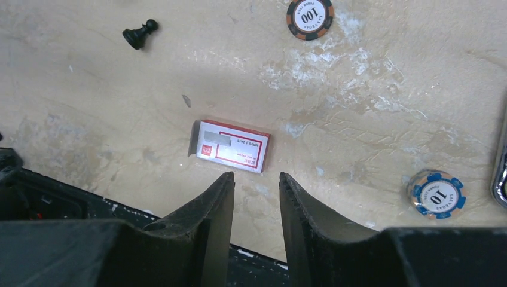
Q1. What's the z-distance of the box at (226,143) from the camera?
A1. about 249mm

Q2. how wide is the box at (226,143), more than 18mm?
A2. yes

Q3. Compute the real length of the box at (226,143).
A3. about 76mm

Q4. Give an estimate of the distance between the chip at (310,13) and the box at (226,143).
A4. about 137mm

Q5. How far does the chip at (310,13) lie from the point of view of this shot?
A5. about 221mm

